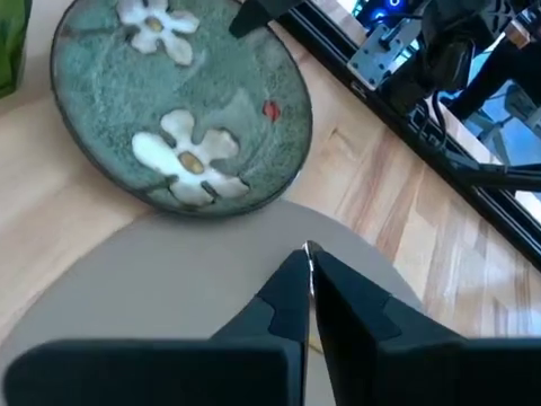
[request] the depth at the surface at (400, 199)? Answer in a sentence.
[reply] The surface at (400, 199) appears at a camera distance of 17.2 in.
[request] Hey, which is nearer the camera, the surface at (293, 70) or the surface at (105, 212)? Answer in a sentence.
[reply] Of the surface at (293, 70) and the surface at (105, 212), nearest the camera position is the surface at (105, 212).
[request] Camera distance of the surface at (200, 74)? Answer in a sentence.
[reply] The surface at (200, 74) has a depth from the camera of 13.0 in.
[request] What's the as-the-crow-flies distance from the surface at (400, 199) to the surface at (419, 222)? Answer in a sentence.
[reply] As the crow flies, the surface at (400, 199) to the surface at (419, 222) is 1.4 in.
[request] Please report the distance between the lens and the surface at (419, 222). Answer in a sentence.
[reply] The range from the camera to the surface at (419, 222) is 17.0 in.
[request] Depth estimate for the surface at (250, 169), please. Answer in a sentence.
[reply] The surface at (250, 169) has a depth from the camera of 12.7 in.
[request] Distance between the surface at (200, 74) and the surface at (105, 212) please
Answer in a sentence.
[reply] Between the surface at (200, 74) and the surface at (105, 212), the distance is 5.9 in.
